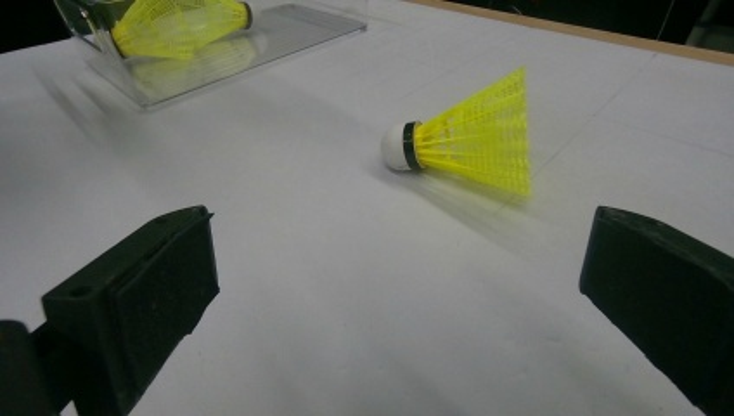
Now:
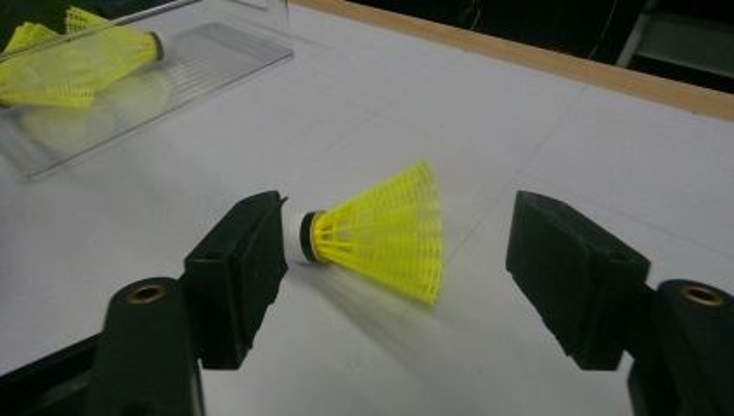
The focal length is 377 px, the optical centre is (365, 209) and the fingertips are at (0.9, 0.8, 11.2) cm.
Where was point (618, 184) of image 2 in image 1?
[699, 126]
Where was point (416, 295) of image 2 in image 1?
[510, 190]
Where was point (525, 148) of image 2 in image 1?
[599, 98]
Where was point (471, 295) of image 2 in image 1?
[559, 201]
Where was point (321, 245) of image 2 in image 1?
[421, 147]
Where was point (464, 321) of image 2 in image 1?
[555, 219]
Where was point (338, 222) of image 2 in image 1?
[437, 126]
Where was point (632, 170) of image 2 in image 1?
[712, 116]
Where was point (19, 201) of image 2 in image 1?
[138, 125]
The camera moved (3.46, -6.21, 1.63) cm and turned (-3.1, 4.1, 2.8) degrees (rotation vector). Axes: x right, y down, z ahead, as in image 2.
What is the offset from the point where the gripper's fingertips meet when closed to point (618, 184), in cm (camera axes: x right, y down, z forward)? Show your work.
Match in image 1: (699, 126)
Lens distortion: small
With the camera's turn undone = (699, 126) rotated by (3.1, -4.1, -2.8) degrees = (653, 95)
Shift in y = 95 - 184 = -89 px
Pixels from centre = 95 - 209 = -114 px
Depth = (focal length · move down - pixels from centre · move ahead) / shift = (377 · (-6.21) - (-114) · 1.63) / (-89) = (-2341.17 - (-185.82)) / (-89) = -2155.35 / (-89) = 24.2 cm
Right of the camera ≈ 16.4 cm
Down from the camera ≈ -1.6 cm
From the fingertips = (right, down, depth) - fingertips = (16.4, -1.6, 24.2) - (0.9, 0.8, 11.2) = (15.5, -2.4, 13.0) cm
If I closed now, would that point be between the fingertips? no
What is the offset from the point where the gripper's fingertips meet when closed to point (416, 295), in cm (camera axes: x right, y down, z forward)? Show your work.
Match in image 1: (510, 190)
Lens distortion: small
With the camera's turn undone = (510, 190) rotated by (3.1, -4.1, -2.8) degrees = (479, 164)
Shift in y = 164 - 295 = -131 px
Pixels from centre = 164 - 209 = -45 px
Depth = (focal length · move down - pixels from centre · move ahead) / shift = (377 · (-6.21) - (-45) · 1.63) / (-131) = (-2341.17 - (-73.35)) / (-131) = -2267.82 / (-131) = 17.3 cm
Right of the camera = (x - centre x) · depth / focal length = (416 - 365) · 17.3 / 377 = 2.3 cm
Down from the camera = (y - centre y) · depth / focal length = (295 - 209) · 17.3 / 377 = 3.9 cm
From the fingertips = (right, down, depth) - fingertips = (2.3, 3.9, 17.3) - (0.9, 0.8, 11.2) = (1.4, 3.1, 6.1) cm
If I closed now, would that point be between the fingertips? no
